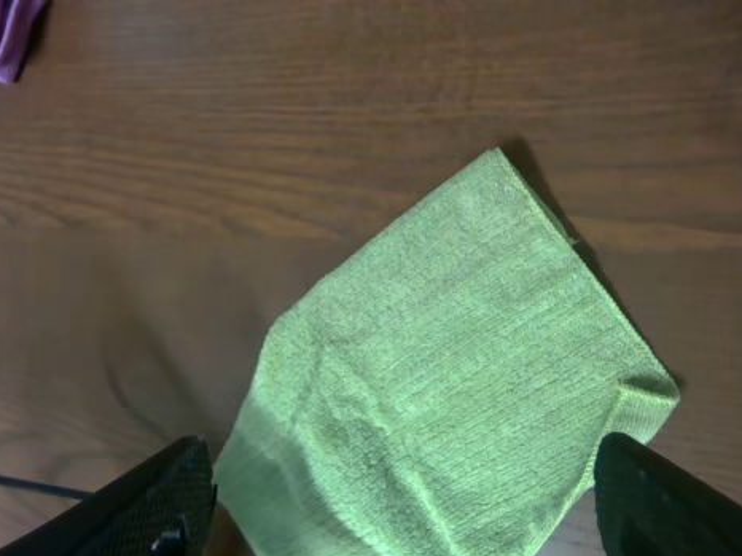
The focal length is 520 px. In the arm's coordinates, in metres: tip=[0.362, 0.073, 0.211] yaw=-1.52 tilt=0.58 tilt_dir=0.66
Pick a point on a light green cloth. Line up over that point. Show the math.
Light green cloth: pixel (459, 364)
Where the gripper would land: (530, 358)
Gap right in the image ≈ -0.042 m
Gap up in the image ≈ -0.005 m
Image right, in the arm's axes = (cos(yaw), sin(yaw)) = (cos(-1.52), sin(-1.52)) = (0.051, -0.999)
Image up, in the arm's axes = (-sin(yaw), cos(yaw)) = (0.999, 0.051)
Move = gap right · image right + gap up · image up = -0.042 · (0.051, -0.999) + (-0.005) · (0.999, 0.051) = (-0.007, 0.042) m
Goal = tip + move = (0.362, 0.073) + (-0.007, 0.042) = (0.355, 0.115) m
Distance to move = √((-0.007)² + 0.042²) = 0.043 m
Lined up already (within 0.02 m)? 0.043 ≥ 0.02, so no
